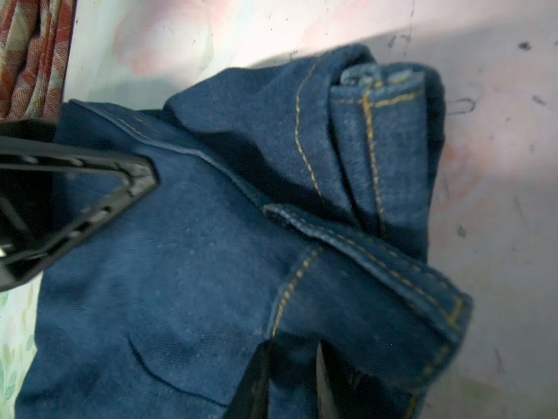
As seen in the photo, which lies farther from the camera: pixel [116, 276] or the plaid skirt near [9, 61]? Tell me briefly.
I'd go with the plaid skirt near [9, 61].
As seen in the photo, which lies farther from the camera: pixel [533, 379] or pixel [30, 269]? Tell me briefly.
I'd go with pixel [30, 269].
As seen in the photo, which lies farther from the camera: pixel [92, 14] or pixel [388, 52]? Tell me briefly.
I'd go with pixel [92, 14].
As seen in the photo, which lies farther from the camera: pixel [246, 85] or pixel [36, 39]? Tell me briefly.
I'd go with pixel [36, 39].
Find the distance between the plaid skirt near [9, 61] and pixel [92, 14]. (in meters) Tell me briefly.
About 0.109 m apart.
